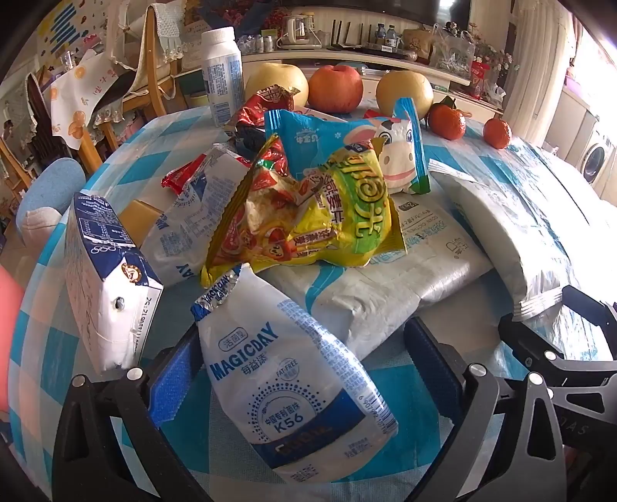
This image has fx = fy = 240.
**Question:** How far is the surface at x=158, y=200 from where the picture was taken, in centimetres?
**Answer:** 17.5cm

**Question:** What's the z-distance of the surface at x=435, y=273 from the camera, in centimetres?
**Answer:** 11.3cm

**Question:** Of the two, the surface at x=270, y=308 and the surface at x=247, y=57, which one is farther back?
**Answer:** the surface at x=247, y=57

